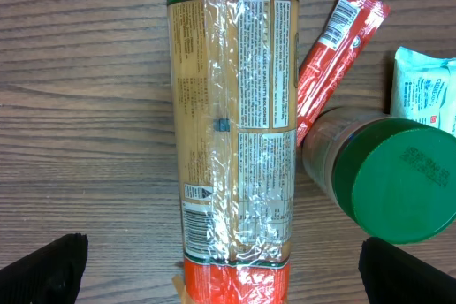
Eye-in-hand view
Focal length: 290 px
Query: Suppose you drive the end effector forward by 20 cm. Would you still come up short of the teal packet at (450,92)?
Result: no
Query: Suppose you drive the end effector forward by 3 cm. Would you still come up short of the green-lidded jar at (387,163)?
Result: yes
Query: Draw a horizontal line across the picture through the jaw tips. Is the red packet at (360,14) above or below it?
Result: In the picture, the red packet at (360,14) is above the jaw tips.
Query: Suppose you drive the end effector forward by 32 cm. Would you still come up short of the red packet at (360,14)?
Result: no
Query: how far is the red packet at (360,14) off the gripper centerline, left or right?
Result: Around 9.1 cm to the right.
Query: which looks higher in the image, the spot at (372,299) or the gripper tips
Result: In the image, the gripper tips appear higher than the spot at (372,299).
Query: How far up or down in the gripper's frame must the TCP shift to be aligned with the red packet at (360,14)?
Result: Move the gripper 7.2 cm up.
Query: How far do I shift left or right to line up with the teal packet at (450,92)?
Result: About 15.3 cm to the right.
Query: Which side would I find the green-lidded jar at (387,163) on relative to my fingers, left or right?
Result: The green-lidded jar at (387,163)? right.
